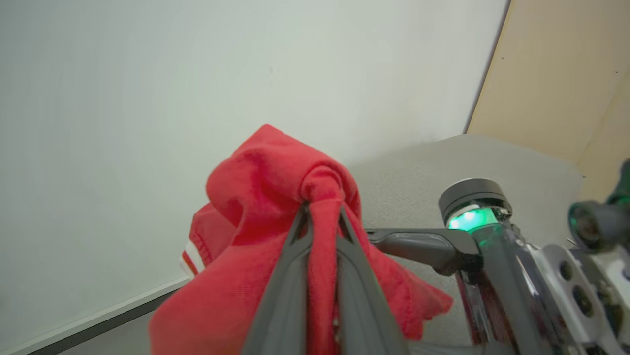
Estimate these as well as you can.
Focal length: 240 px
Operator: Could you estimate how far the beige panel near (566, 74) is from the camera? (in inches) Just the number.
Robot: 36.0
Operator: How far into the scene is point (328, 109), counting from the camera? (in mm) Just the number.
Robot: 750
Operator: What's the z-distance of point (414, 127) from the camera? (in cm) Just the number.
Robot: 111.1
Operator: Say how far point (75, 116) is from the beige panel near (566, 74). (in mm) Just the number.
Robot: 1564
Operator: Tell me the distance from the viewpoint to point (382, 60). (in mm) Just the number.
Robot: 808
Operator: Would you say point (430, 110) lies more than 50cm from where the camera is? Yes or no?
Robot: yes
